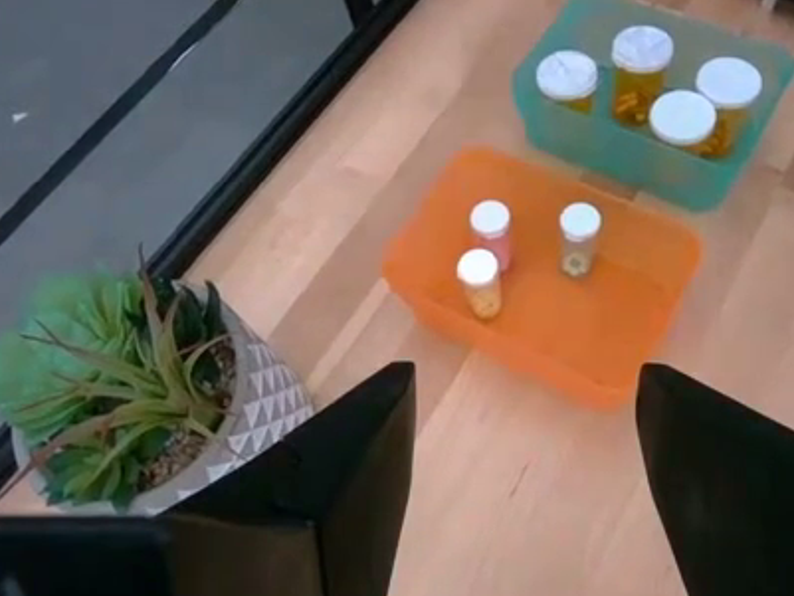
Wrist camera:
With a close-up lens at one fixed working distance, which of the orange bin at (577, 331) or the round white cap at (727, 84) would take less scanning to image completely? the round white cap
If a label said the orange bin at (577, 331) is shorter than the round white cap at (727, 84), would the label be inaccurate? yes
